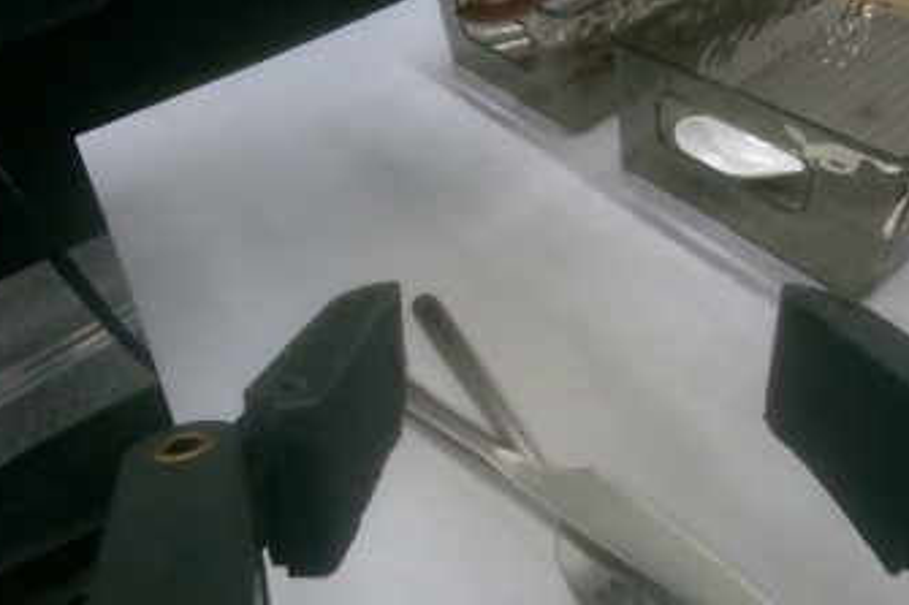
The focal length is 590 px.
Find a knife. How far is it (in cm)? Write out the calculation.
Pixel: (592, 503)
Endpoints: (565, 523), (599, 473)
Span in the image = sqrt((599 - 565)**2 + (523 - 473)**2) = 60 px
Real span ~ 2.0 cm
Depth = focal length * real span / span in the image = 590 * 2.0 / 60 = 19.7 cm
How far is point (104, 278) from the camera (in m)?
1.287
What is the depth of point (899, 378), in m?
0.073
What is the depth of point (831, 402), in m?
0.087
